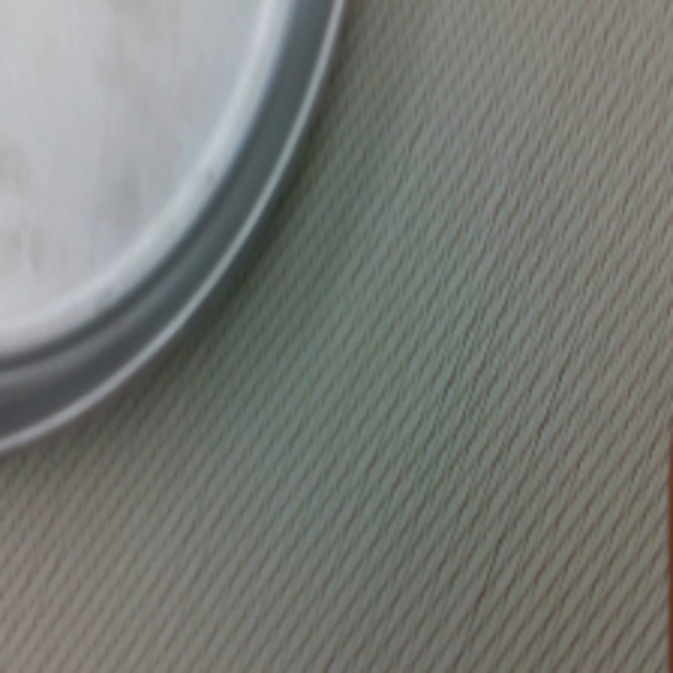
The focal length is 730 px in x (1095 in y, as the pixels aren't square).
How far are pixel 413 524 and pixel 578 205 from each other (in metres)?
0.051

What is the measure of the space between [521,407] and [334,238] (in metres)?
0.042

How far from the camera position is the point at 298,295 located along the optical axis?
145 mm

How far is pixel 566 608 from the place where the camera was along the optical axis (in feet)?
0.450

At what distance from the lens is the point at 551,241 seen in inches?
5.58

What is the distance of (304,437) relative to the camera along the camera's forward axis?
143mm

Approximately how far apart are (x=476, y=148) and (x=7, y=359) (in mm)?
94

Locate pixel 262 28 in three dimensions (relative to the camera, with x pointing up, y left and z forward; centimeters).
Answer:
(4.1, 1.7, 14.6)

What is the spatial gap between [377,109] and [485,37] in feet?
0.075

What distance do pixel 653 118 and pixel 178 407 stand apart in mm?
98

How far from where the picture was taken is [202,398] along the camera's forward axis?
14.5 cm

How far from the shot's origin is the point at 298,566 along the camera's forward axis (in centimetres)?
14.1

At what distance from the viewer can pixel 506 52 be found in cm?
14.5

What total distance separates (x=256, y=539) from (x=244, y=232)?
3.9cm

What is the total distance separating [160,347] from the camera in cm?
13.8

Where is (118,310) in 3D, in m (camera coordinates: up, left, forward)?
(0.003, 0.044, 0.143)

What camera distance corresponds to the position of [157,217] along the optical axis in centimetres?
14.5

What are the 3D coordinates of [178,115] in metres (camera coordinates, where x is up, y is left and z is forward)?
(0.029, 0.033, 0.147)
